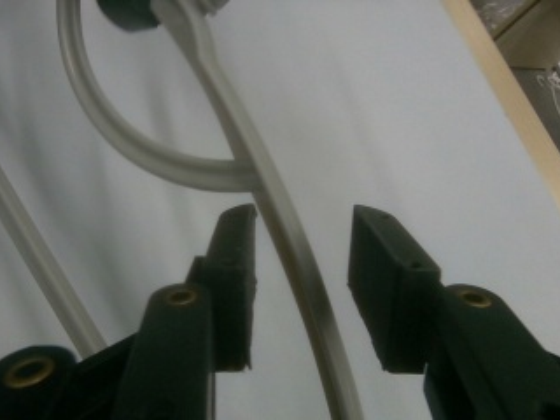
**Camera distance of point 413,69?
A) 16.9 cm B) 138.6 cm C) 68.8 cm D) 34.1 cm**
D) 34.1 cm

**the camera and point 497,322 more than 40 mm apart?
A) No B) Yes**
B) Yes

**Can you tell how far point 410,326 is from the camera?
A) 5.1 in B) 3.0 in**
B) 3.0 in

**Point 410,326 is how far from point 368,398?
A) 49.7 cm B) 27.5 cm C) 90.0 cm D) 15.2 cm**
D) 15.2 cm

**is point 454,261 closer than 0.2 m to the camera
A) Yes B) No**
B) No

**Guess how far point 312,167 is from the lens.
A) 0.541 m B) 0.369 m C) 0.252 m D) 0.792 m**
C) 0.252 m

